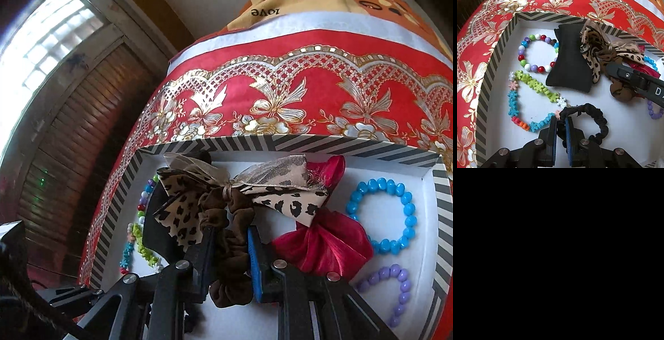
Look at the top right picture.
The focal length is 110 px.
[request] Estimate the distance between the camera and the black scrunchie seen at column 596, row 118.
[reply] around 131 mm
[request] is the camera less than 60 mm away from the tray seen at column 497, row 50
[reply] nope
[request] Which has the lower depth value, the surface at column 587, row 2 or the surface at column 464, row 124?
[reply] the surface at column 464, row 124
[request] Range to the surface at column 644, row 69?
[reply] around 161 mm
